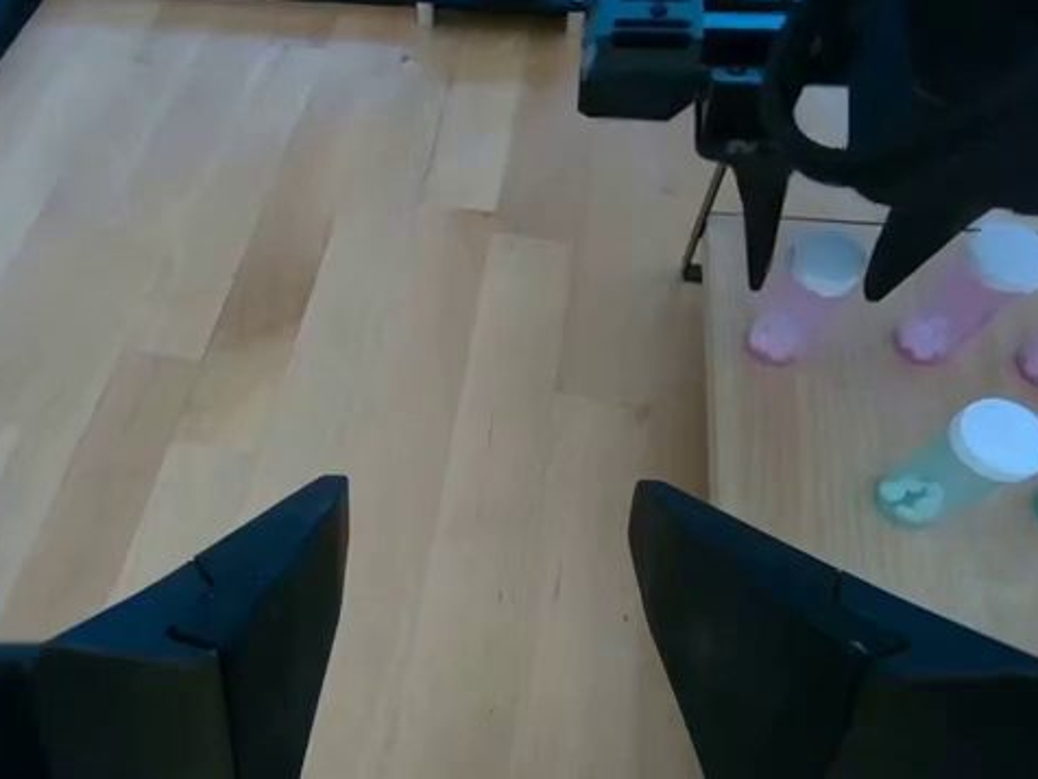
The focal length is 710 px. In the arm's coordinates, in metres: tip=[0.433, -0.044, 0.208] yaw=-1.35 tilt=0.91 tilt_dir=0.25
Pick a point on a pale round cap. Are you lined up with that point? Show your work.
Pale round cap: at (827, 254)
Spot straight below the gripper: (477, 716)
Offset right in the picture ≈ 0.132 m
Offset up in the picture ≈ 0.139 m
Picture right, in the arm's axes = (cos(yaw), sin(yaw)) = (cos(-1.35), sin(-1.35)) = (0.219, -0.976)
Picture up, in the arm's axes = (-sin(yaw), cos(yaw)) = (0.976, 0.219)
Move = offset right * picture right + offset up * picture up = 0.132 * (0.219, -0.976) + 0.139 * (0.976, 0.219) = (0.165, -0.098) m
New position = tip + move = (0.433, -0.044) + (0.165, -0.098) = (0.598, -0.142) m
Length of the move = sqrt(0.165^2 + (-0.098)^2) = 0.192 m
Lined up (within 0.02 m)? 0.192 >= 0.02, so no
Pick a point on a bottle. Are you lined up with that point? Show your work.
Bottle: at (1002, 267)
Spot straight below the gripper: (477, 716)
Offset right in the picture ≈ 0.191 m
Offset up in the picture ≈ 0.129 m
Picture right, in the arm's axes = (cos(yaw), sin(yaw)) = (cos(-1.35), sin(-1.35)) = (0.219, -0.976)
Picture up, in the arm's axes = (-sin(yaw), cos(yaw)) = (0.976, 0.219)
Move = offset right * picture right + offset up * picture up = 0.191 * (0.219, -0.976) + 0.129 * (0.976, 0.219) = (0.168, -0.158) m
New position = tip + move = (0.433, -0.044) + (0.168, -0.158) = (0.601, -0.202) m
Length of the move = sqrt(0.168^2 + (-0.158)^2) = 0.231 m
Lined up (within 0.02 m)? 0.231 >= 0.02, so no
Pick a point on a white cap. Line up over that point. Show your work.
White cap: at (1002, 439)
Spot straight below the gripper: (477, 716)
Offset right in the picture ≈ 0.166 m
Offset up in the picture ≈ 0.063 m
Picture right, in the arm's axes = (cos(yaw), sin(yaw)) = (cos(-1.35), sin(-1.35)) = (0.219, -0.976)
Picture up, in the arm's axes = (-sin(yaw), cos(yaw)) = (0.976, 0.219)
Move = offset right * picture right + offset up * picture up = 0.166 * (0.219, -0.976) + 0.063 * (0.976, 0.219) = (0.098, -0.148) m
New position = tip + move = (0.433, -0.044) + (0.098, -0.148) = (0.531, -0.192) m
Length of the move = sqrt(0.098^2 + (-0.148)^2) = 0.178 m
Already lined up (within 0.02 m)? 0.178 >= 0.02, so no
